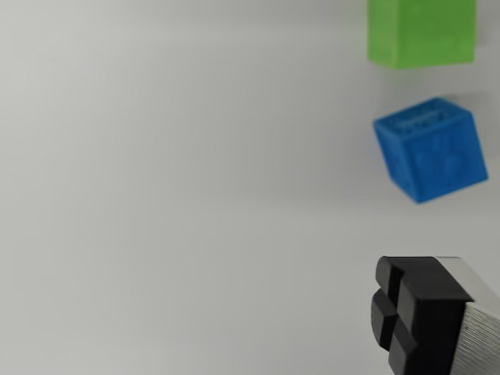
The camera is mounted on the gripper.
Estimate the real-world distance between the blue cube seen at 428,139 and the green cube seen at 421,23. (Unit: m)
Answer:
Around 0.084 metres
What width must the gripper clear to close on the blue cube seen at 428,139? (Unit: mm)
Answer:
Around 70 millimetres
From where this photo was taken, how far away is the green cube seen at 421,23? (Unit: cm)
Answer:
Around 35.2 centimetres
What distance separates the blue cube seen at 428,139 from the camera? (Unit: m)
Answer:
Around 0.376 metres
